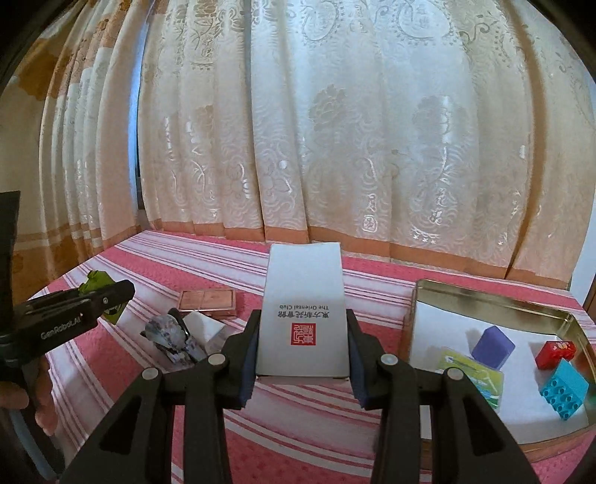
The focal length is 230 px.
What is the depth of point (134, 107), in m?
0.410
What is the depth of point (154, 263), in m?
0.376
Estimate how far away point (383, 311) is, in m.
0.274
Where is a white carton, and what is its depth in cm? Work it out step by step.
Location: (303, 309)
Edge pixels: (261, 311), (345, 310)
Apparent span = √((345 − 261)² + (311 − 310)²) = 84 px
Real span ≈ 4.0 cm
Depth = focal length × real span / apparent span = 230 × 4.0 / 84 = 11.0 cm
